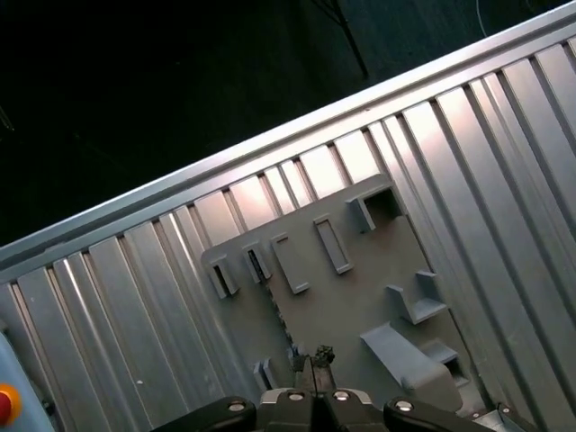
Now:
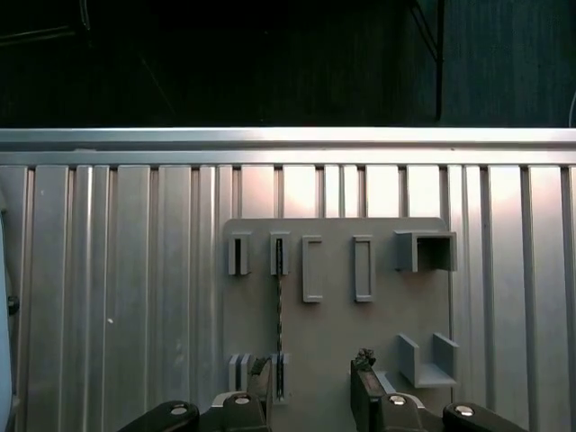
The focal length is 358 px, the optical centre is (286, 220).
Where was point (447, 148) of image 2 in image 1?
[362, 110]
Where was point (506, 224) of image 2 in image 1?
[437, 154]
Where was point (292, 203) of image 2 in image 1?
[250, 215]
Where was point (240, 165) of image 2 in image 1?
[192, 201]
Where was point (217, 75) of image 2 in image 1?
[150, 120]
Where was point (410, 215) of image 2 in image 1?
[354, 181]
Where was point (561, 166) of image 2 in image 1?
[462, 85]
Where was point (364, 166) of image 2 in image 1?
[297, 157]
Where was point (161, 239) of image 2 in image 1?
[152, 294]
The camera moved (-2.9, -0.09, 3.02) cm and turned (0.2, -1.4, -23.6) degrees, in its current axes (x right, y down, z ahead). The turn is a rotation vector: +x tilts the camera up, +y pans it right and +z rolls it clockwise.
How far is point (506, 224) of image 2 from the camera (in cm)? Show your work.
Same point in image 1: (437, 154)
Lens distortion: small
With the camera's turn undone = (437, 154) rotated by (-0.2, 1.4, 23.6) degrees = (461, 223)
Parallax in x = 461 - 506 = -45 px
Pixels from centre = 461 - 286 = 175 px
Depth = (focal length * move right - pixels from centre * move ahead) / parallax = (358 * (-2.9) - 175 * 3.02) / (-45) = (-1038.2 - 528.5) / (-45) = -1566.7 / (-45) = 34.8 cm
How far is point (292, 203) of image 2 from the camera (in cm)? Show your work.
Same point in image 1: (250, 215)
Lens distortion: small
With the camera's turn undone = (250, 215) rotated by (-0.2, 1.4, 23.6) degrees = (263, 204)
Parallax in x = 263 - 292 = -29 px
Pixels from centre = 263 - 286 = -23 px
Depth = (focal length * move right - pixels from centre * move ahead) / parallax = (358 * (-2.9) - (-23) * 3.02) / (-29) = (-1038.2 - (-69.46)) / (-29) = -968.74 / (-29) = 33.4 cm
